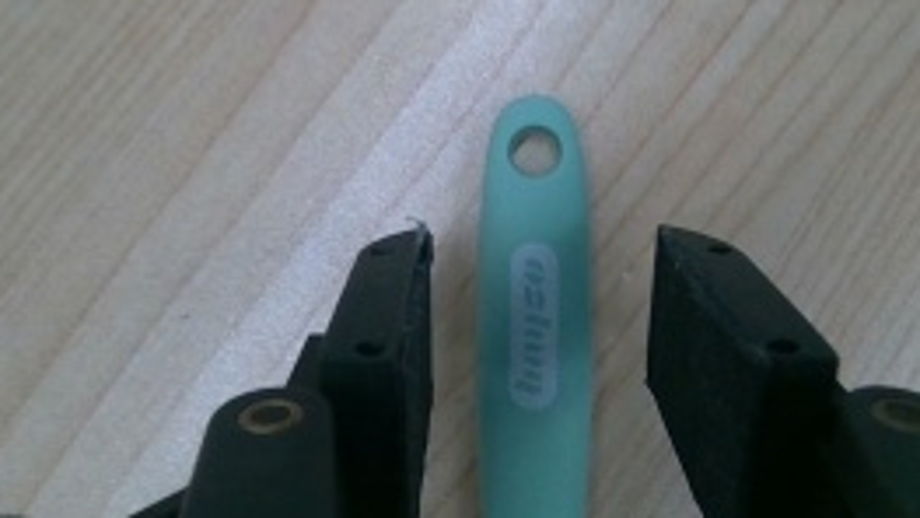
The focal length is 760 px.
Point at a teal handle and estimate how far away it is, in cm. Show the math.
Location: (533, 341)
Edge pixels: (480, 383), (589, 383)
Span in pixels = 589 − 480 = 109 px
Actual span ≈ 1.7 cm
Distance = focal length × actual span / span in pixels = 760 × 1.7 / 109 = 11.9 cm
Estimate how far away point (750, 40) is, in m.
0.122
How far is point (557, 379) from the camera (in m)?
0.117
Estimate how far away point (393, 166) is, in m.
0.124
